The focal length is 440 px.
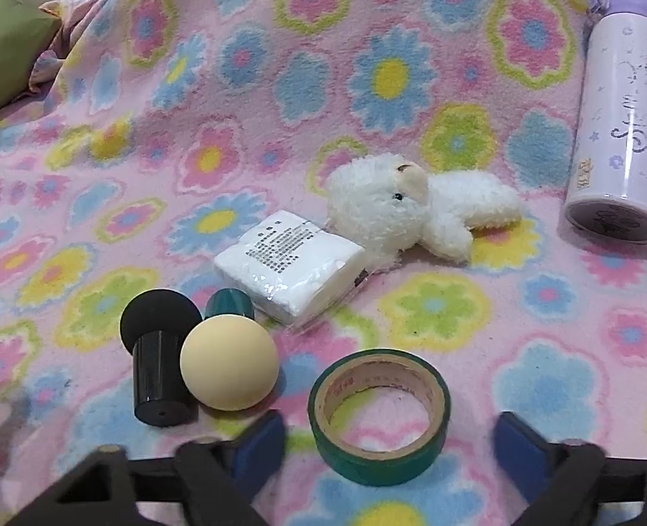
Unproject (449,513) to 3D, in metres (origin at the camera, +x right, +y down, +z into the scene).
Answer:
(0.038, 0.078, 0.120)

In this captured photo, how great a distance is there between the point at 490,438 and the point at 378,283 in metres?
0.10

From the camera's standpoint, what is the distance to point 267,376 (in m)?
0.16

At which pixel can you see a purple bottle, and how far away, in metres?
[625, 117], 0.200 metres

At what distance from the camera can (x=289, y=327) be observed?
0.19 metres

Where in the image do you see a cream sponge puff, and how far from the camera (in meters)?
(229, 364), 0.158 meters

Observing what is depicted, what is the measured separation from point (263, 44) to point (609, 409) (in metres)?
0.33

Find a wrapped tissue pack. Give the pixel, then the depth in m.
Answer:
(292, 263), 0.200 m

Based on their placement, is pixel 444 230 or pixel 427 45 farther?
pixel 427 45

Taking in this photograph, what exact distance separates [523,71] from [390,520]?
274 mm

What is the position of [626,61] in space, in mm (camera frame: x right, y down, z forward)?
(179, -133, 208)

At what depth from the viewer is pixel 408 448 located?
12.7 cm

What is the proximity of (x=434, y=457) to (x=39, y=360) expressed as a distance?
20.5 cm

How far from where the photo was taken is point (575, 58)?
250 millimetres

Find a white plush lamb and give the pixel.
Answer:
(411, 206)

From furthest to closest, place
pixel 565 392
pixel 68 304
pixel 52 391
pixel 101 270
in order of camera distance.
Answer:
pixel 101 270
pixel 68 304
pixel 52 391
pixel 565 392

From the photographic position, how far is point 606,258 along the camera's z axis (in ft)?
0.69

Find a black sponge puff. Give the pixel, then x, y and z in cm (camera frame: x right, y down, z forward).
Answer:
[158, 349], at (-6.7, 3.3, 16.8)

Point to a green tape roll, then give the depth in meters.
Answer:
(379, 417), 0.155 meters

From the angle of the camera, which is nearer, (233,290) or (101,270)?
(233,290)

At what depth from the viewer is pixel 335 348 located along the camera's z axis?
0.19 metres

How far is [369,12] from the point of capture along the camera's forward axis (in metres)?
0.29

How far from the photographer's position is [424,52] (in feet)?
0.91
